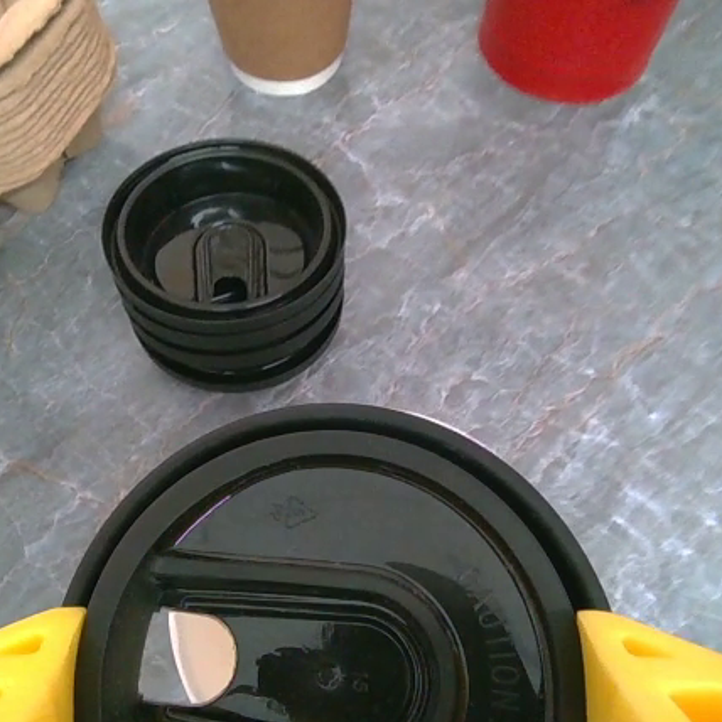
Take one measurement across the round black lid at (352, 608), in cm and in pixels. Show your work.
Physical span ≈ 7.2 cm
Edge pixels: (88, 608), (603, 608)
Span in the image = 603 - 88 = 515 px
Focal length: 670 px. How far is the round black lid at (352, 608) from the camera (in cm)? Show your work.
Distance = focal length * physical span / span in the image = 670 * 7.2 / 515 = 9.4 cm
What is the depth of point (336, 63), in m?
0.346
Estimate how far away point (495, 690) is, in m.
0.091
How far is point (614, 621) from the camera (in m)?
0.088
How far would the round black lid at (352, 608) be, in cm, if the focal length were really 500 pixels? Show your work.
Distance = focal length * physical span / span in the image = 500 * 7.2 / 515 = 7.0 cm
